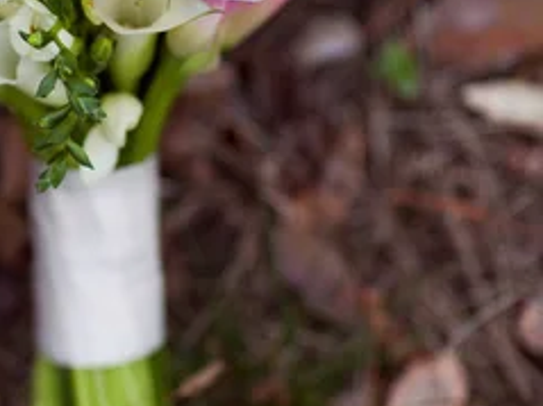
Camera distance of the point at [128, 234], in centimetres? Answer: Around 100.2 cm
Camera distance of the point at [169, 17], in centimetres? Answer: Around 88.8 cm
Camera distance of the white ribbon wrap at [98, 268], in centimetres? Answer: Around 100.6 cm
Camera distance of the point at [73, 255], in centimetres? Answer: Around 100.6 cm
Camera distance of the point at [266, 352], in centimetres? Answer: Around 110.7 cm
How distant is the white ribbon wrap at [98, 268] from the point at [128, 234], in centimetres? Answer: Around 2.0 cm
